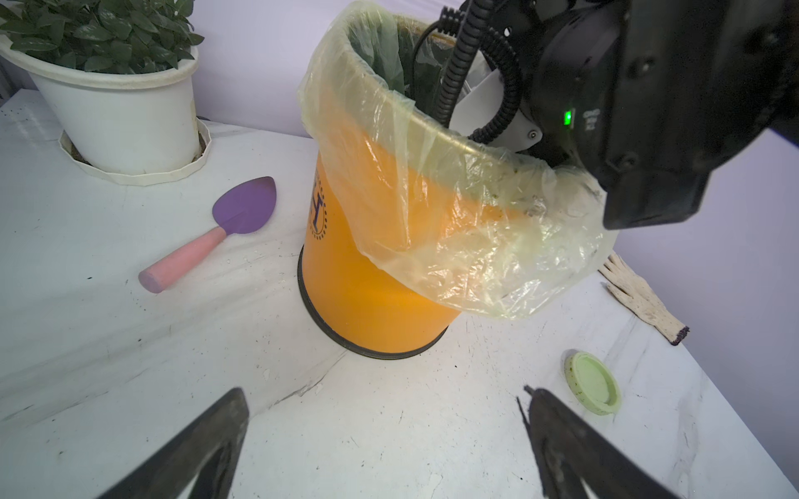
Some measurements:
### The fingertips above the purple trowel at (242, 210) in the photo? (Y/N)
N.

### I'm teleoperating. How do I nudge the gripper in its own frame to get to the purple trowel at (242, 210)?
Left: 8.2 inches / down: 1.9 inches / forward: 12.1 inches.

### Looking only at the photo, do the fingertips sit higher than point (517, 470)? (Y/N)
Y.

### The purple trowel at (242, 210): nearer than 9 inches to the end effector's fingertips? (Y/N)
N.

